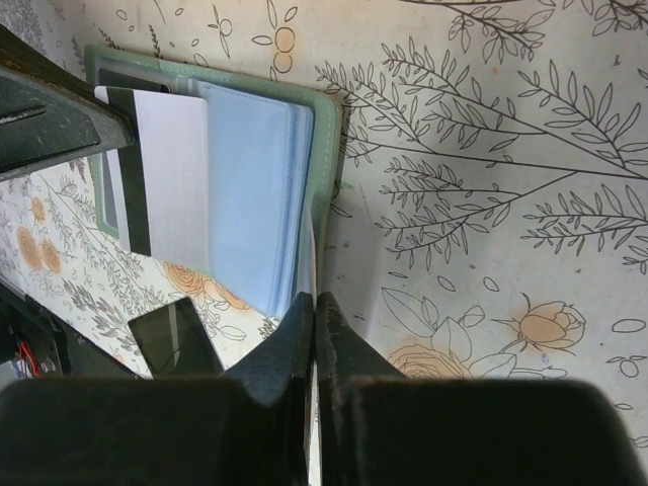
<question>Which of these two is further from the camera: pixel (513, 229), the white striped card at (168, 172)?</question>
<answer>the white striped card at (168, 172)</answer>
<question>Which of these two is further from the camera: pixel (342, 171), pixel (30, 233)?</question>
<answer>pixel (30, 233)</answer>
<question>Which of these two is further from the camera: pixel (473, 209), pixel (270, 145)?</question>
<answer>pixel (270, 145)</answer>
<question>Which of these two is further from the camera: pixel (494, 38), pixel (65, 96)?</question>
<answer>pixel (65, 96)</answer>
